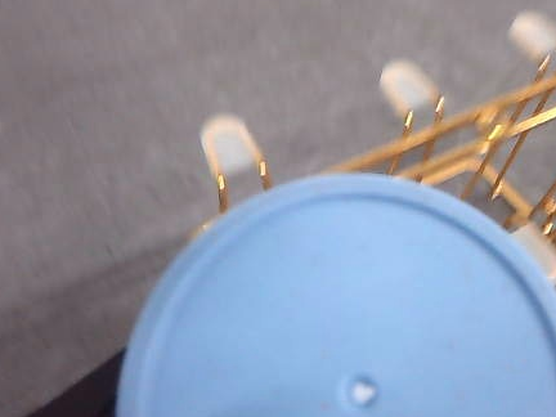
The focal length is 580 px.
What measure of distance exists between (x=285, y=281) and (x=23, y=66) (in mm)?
436

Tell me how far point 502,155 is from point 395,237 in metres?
0.37

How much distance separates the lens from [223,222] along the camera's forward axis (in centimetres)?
7.8

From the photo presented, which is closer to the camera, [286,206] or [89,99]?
[286,206]

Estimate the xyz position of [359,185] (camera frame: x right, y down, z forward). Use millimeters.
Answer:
(11, -3, 79)

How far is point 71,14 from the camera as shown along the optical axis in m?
0.48

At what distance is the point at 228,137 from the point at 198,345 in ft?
0.56

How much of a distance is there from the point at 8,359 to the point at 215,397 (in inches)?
12.02

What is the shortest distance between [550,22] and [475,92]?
120 mm

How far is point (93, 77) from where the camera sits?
1.465 feet

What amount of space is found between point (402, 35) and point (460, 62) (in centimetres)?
5.4

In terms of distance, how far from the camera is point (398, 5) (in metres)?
0.50

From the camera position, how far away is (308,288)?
0.07m

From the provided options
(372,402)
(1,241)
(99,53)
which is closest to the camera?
(372,402)

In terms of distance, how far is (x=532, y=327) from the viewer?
0.07 meters

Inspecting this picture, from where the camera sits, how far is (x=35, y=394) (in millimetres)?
327

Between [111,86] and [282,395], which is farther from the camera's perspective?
[111,86]

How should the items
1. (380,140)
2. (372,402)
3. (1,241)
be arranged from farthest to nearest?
(380,140) → (1,241) → (372,402)

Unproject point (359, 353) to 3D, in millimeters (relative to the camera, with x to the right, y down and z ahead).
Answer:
(10, 18, 72)

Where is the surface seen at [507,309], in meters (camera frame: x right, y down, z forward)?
(0.030, 0.013, 0.074)

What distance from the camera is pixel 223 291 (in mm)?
75

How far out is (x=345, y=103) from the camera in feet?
1.44

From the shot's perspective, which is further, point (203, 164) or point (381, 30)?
point (381, 30)
